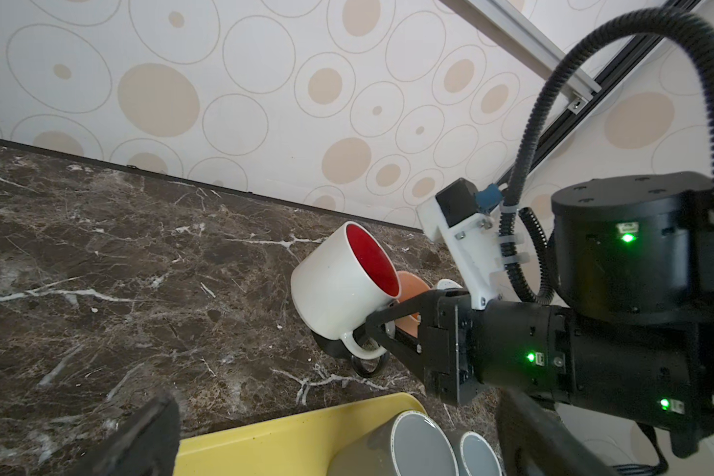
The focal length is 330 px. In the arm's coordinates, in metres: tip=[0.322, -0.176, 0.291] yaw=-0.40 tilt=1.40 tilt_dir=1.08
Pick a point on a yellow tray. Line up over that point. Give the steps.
Yellow tray: at (246, 472)
Going straight down, the gripper lands: below the picture
Error right in the picture ~ 0.055 m
Error up in the picture ~ 0.073 m
Picture right, in the arm's axes = (cos(yaw), sin(yaw)) = (cos(-0.40), sin(-0.40)) = (0.921, -0.389)
Picture up, in the arm's axes = (-sin(yaw), cos(yaw)) = (0.389, 0.921)
Move = error right * picture right + error up * picture up = 0.055 * (0.921, -0.389) + 0.073 * (0.389, 0.921) = (0.079, 0.046) m
Goal = tip + move = (0.322, -0.176) + (0.079, 0.046) = (0.401, -0.130) m
Distance to move = sqrt(0.079**2 + 0.046**2) = 0.091 m
Lined up before moving (within 0.02 m)? 0.091 >= 0.02, so no
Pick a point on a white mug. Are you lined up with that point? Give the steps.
White mug: at (344, 283)
Going straight down, the gripper lands: below the picture
Error right in the picture ~ 0.062 m
Error up in the picture ~ 0.158 m
Picture right, in the arm's axes = (cos(yaw), sin(yaw)) = (cos(-0.40), sin(-0.40)) = (0.921, -0.389)
Picture up, in the arm's axes = (-sin(yaw), cos(yaw)) = (0.389, 0.921)
Move = error right * picture right + error up * picture up = 0.062 * (0.921, -0.389) + 0.158 * (0.389, 0.921) = (0.119, 0.121) m
Goal = tip + move = (0.322, -0.176) + (0.119, 0.121) = (0.441, -0.055) m
Distance to move = sqrt(0.119**2 + 0.121**2) = 0.170 m
Lined up (within 0.02 m)? 0.170 >= 0.02, so no
